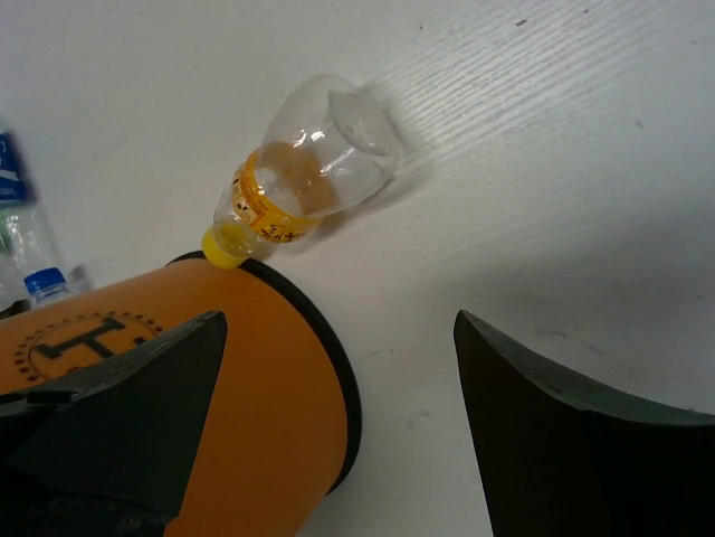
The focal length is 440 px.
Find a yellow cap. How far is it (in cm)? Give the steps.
Position in the image: (219, 257)
Opposite edges: (202, 239), (237, 265)
Apparent span = √((237 − 202)² + (265 − 239)²) = 44 px
Real span ≈ 2.9 cm
Distance from the camera = focal length × real span / apparent span = 440 × 2.9 / 44 = 29.0 cm
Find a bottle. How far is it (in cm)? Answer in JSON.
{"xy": [329, 151], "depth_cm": 23.8}
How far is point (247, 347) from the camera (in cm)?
26.1
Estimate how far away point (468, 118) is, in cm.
23.2
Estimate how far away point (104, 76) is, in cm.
34.4
